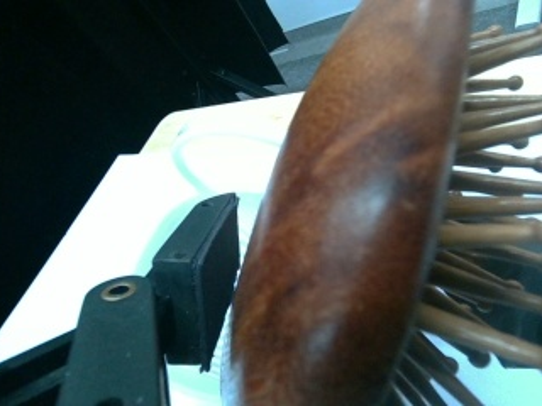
> i need the depth for the hairbrush seen at 354,210
(Unit: mm) Roughly is fine. Just the number.
54
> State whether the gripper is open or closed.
I can't tell for sure, because only one side of the gripper is clearly visible and the other is out of view or hidden.
> How far do you reckon the surface at 129,180 is from the surface at 97,105 (mm)? Roughly is fine. Just the number.
825
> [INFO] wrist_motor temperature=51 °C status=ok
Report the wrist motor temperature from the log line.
The wrist motor temperature is 51 °C.
> How far does the surface at 4,388 lie from the point of view of this shot (mm)? Roughly is fine. Just the number.
71
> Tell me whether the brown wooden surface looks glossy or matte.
The brown wooden surface looks glossy, with light reflecting off it.
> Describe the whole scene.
A brush with a glossy brown wooden back and wooden pins fills much of the view, close to the camera. Black gripper parts are at the lower left, beside the brush. Behind them is a white surface, with a dark area at the upper left and a grey floor beyond.
